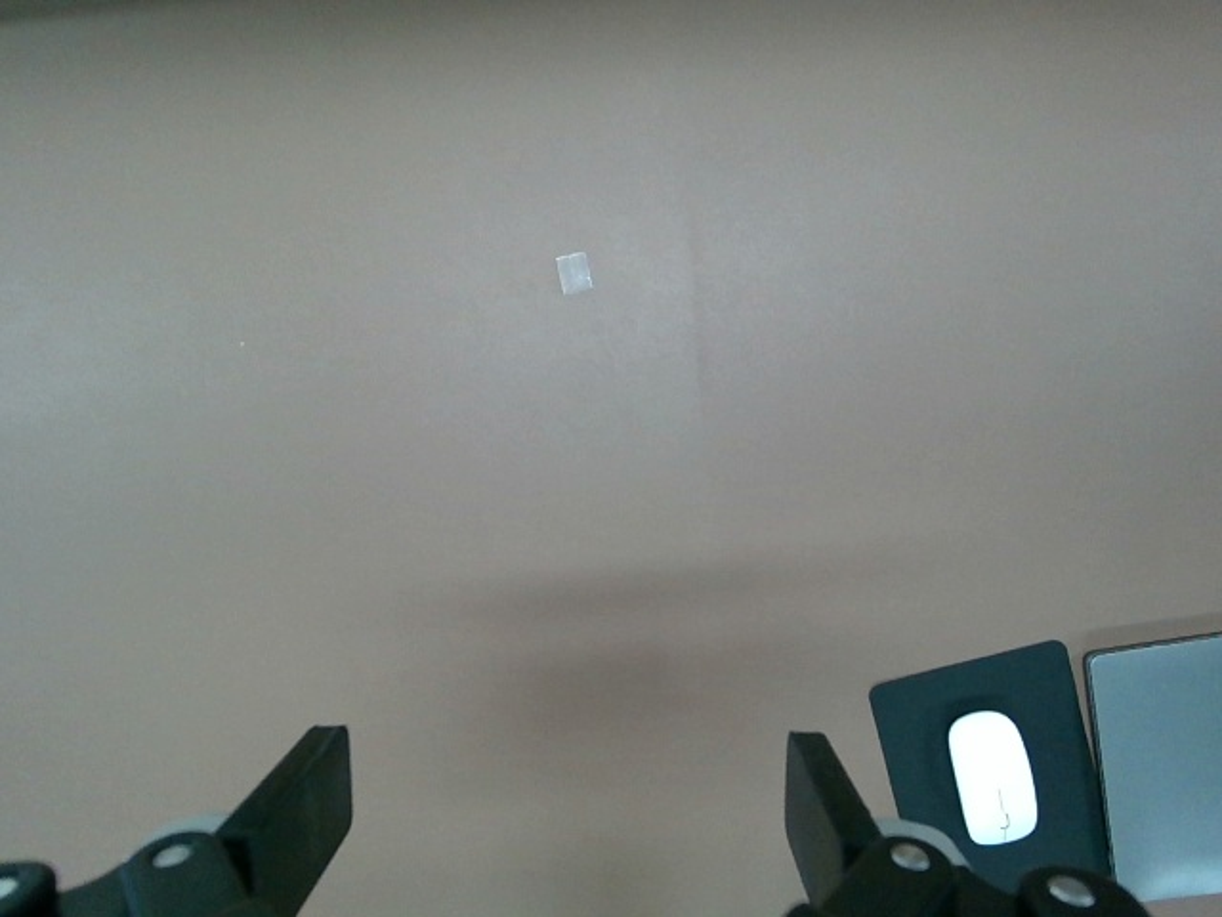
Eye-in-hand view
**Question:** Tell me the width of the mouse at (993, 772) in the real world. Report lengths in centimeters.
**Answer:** 5.8 centimeters

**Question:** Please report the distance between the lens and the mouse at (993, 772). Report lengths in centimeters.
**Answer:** 58.6 centimeters

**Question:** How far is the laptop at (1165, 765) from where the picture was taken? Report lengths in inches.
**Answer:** 23.3 inches

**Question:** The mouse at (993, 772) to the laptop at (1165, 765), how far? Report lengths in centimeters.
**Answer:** 14.2 centimeters

